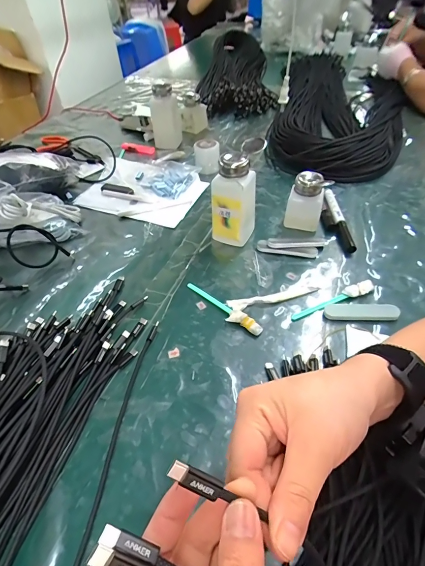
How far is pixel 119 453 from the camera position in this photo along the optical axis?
0.958ft

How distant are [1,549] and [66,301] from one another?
25.7 cm

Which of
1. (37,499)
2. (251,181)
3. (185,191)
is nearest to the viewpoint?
(37,499)

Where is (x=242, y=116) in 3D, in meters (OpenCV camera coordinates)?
(0.082, -0.449, 0.860)

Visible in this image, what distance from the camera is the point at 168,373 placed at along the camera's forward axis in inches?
13.55

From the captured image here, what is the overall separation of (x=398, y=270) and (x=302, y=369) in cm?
22.5

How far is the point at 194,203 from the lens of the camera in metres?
0.58

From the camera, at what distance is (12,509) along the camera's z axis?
0.827ft

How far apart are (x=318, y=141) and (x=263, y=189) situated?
156 millimetres

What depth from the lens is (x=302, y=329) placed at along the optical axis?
37.4cm

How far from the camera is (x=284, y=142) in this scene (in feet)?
2.26

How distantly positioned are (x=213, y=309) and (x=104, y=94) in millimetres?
954

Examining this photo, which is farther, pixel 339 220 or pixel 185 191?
pixel 185 191

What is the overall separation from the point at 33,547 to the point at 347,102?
116.9 centimetres

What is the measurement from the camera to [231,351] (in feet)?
1.18

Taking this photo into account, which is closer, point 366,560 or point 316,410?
point 316,410

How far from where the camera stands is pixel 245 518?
5.53 inches

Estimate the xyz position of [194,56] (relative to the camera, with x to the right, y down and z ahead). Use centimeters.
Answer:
(-13.1, -166.0, 232.9)

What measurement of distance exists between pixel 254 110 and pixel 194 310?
0.71m

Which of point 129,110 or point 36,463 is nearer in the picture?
point 36,463

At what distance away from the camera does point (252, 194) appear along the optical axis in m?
0.44

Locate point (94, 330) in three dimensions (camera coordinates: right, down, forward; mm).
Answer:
(-131, 53, 354)

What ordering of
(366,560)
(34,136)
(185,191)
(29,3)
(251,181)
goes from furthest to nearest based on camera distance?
(29,3), (34,136), (185,191), (251,181), (366,560)
